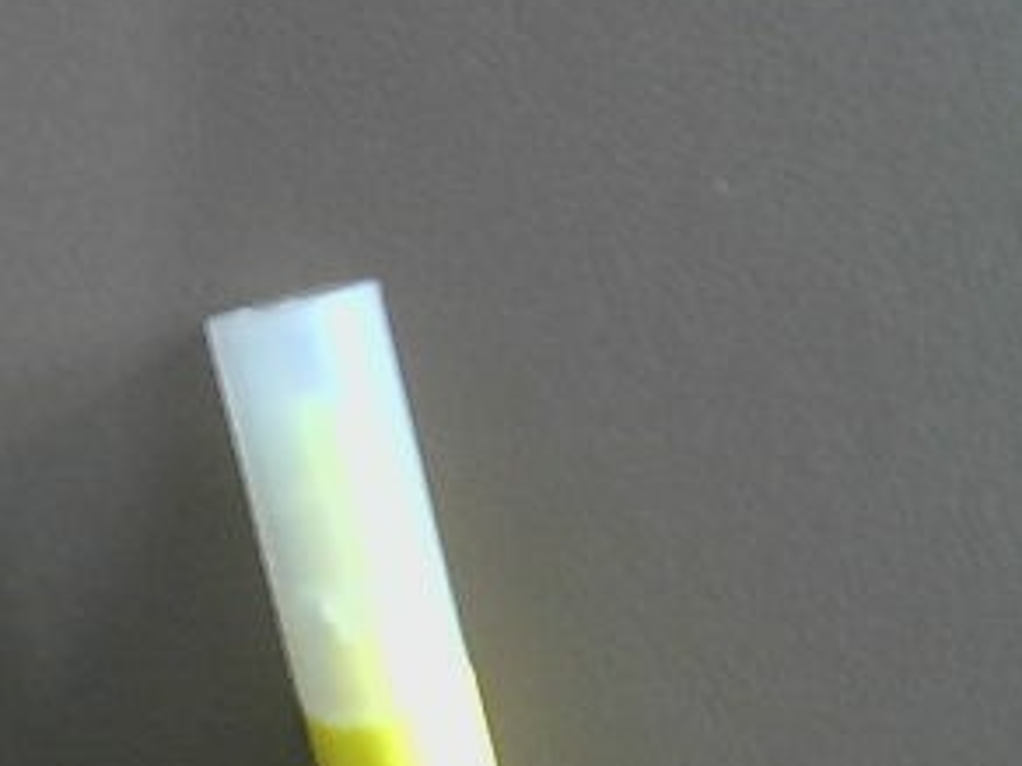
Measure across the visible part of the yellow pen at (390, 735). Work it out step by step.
Real size: about 1.5 cm
Opposite edges: (313, 755), (486, 712)
Size in pixels = sqrt((486 - 313)^2 + (755 - 712)^2) = 178 px
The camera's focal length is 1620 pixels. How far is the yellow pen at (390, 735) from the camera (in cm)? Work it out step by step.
Depth = focal length * real size / size in pixels = 1620 * 1.5 / 178 = 13.7 cm
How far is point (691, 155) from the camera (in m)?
0.146
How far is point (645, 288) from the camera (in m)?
0.147
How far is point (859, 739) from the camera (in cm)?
14.8
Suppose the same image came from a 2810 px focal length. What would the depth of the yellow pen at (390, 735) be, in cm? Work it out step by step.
Depth = focal length * real size / size in pixels = 2810 * 1.5 / 178 = 23.7 cm
